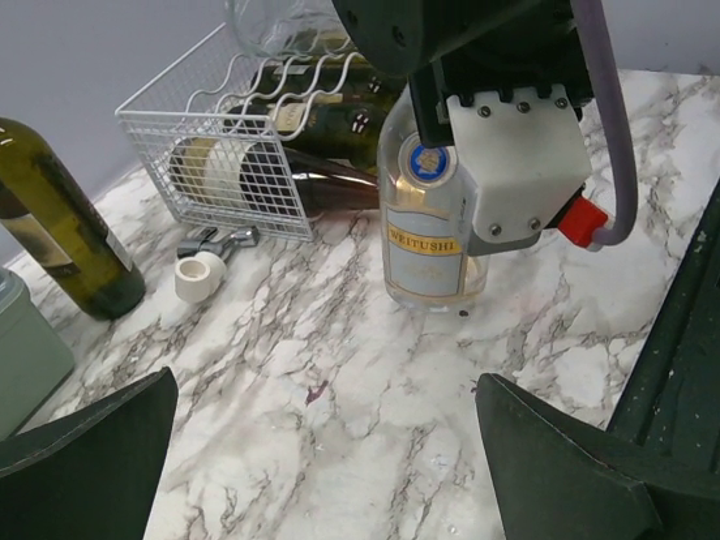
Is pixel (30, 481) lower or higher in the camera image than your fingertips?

lower

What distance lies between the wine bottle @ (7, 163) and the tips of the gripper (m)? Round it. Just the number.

0.41

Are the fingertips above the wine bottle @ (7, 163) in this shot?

no

